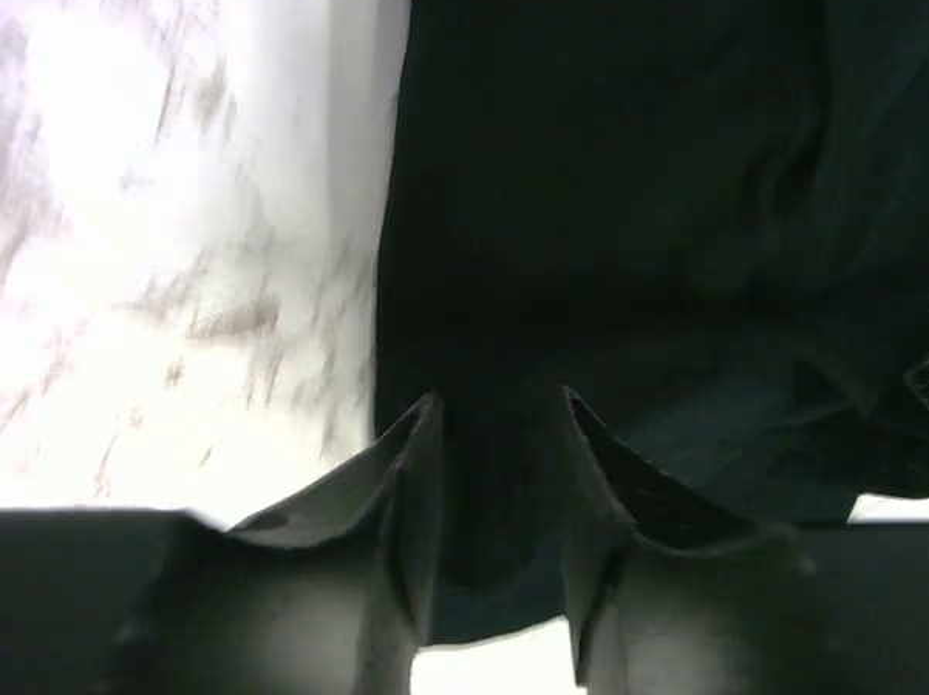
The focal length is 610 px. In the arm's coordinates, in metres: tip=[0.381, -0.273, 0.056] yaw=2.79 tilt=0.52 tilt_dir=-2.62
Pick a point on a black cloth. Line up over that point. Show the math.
Black cloth: pixel (688, 193)
Going straight down, the gripper lands at: (455, 337)
Offset right in the image ≈ 0.072 m
Offset up in the image ≈ 0.036 m
Image right, in the arm's axes = (cos(yaw), sin(yaw)) = (cos(2.79), sin(2.79)) = (-0.939, 0.344)
Image up, in the arm's axes = (-sin(yaw), cos(yaw)) = (-0.344, -0.939)
Move = offset right · image right + offset up · image up = 0.072 · (-0.939, 0.344) + 0.036 · (-0.344, -0.939) = (-0.080, -0.009) m
New position = tip + move = (0.381, -0.273) + (-0.080, -0.009) = (0.301, -0.282) m
Distance to move = √((-0.080)² + (-0.009)²) = 0.081 m
Lined up to begin with (within 0.02 m)? 0.081 ≥ 0.02, so no
